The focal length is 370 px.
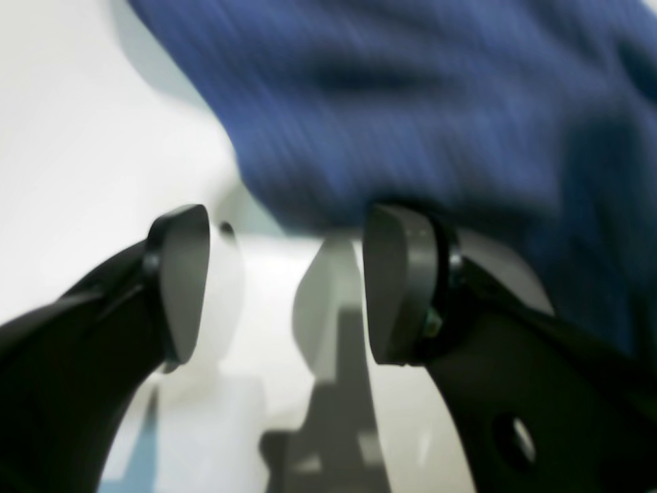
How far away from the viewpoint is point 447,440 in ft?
0.460

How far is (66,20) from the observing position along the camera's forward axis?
0.428 ft

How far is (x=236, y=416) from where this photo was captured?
128 mm

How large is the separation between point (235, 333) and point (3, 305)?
7.6cm

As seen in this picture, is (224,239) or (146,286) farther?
(224,239)

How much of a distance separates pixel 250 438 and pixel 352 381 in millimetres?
42

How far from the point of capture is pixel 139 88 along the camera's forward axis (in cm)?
13.5

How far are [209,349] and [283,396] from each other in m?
0.032

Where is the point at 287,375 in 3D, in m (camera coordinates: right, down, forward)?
(-0.015, 0.047, 0.135)

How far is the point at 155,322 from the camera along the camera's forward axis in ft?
0.265

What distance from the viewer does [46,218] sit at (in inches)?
4.74

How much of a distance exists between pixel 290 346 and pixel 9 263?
9.9cm

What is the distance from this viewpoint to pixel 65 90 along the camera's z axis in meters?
0.128

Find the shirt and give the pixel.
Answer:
(472, 123)

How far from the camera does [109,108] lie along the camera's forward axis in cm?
13.2

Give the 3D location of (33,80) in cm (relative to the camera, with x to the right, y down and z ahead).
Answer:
(-10.6, -6.0, 12.6)
